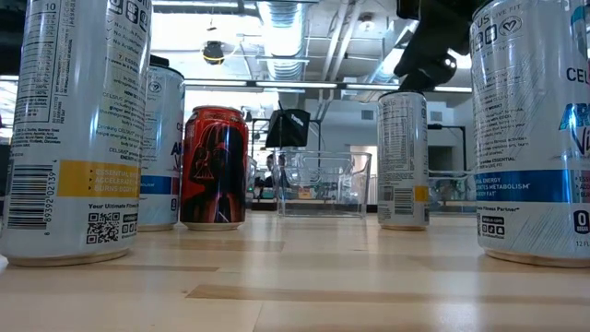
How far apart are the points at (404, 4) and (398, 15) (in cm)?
2.3
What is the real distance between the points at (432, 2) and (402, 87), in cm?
12.5
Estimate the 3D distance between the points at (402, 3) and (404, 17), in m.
0.026
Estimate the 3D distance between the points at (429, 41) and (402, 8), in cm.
10.5
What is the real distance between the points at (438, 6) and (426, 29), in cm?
2.5
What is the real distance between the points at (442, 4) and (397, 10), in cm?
11.2
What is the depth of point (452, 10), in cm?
29.5
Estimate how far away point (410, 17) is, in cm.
40.4
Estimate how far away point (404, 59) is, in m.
0.330
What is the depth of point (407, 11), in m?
0.394
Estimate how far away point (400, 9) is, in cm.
39.7
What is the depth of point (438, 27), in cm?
31.9
